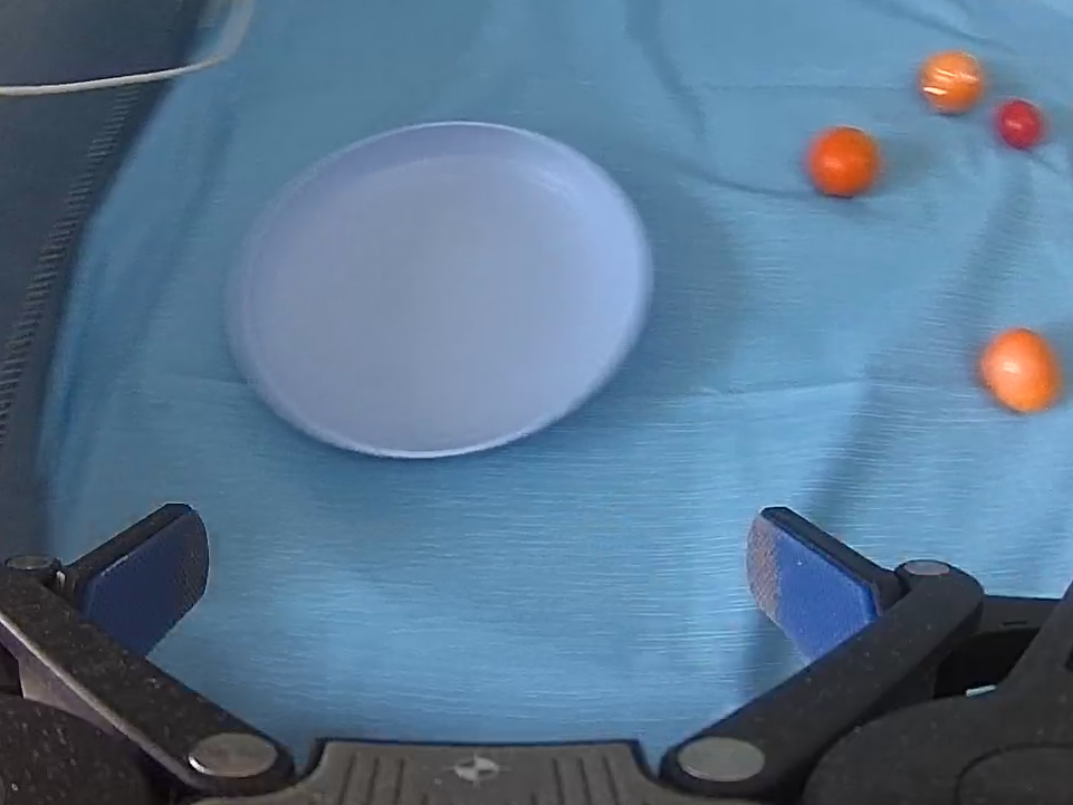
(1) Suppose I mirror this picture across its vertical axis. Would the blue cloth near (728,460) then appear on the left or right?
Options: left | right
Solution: left
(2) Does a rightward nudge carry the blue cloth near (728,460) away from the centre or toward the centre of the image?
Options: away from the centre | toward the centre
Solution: away from the centre
